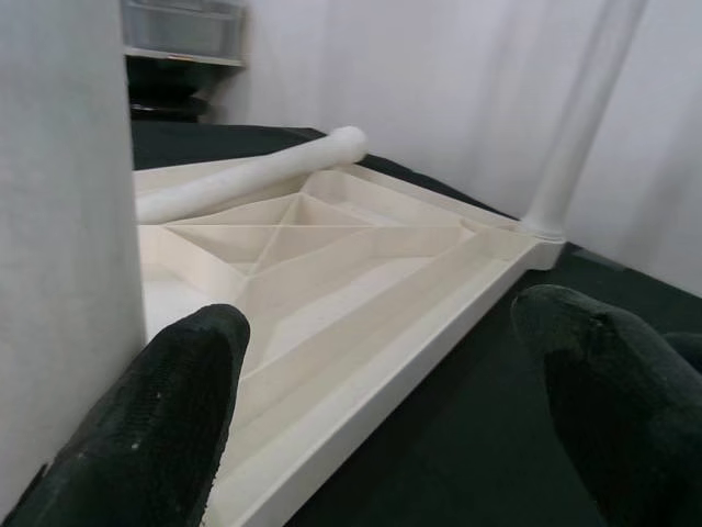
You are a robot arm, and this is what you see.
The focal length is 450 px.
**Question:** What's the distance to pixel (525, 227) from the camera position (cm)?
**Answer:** ~49.3 centimetres

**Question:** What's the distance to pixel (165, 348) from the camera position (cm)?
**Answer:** ~7.3 centimetres

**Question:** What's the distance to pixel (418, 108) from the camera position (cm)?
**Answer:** ~84.1 centimetres

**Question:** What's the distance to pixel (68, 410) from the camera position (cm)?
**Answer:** ~7.1 centimetres

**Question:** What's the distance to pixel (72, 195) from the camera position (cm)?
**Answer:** ~6.7 centimetres

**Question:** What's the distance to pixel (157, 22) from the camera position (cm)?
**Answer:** ~91.8 centimetres

